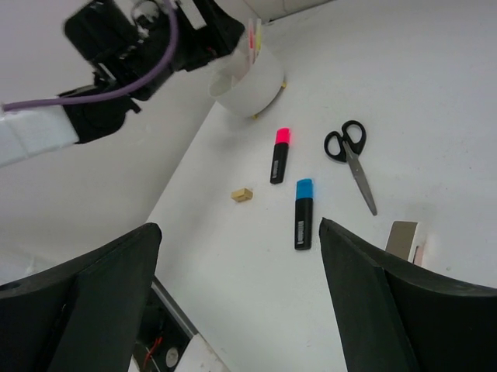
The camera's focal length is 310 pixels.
Which lateral direction should the end effector move to line up with the scissors?
Options: right | left
Answer: right
For the small beige eraser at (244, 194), the stationary target, which direction must the scissors be moved horizontally in the image?
Options: right | left
Answer: left
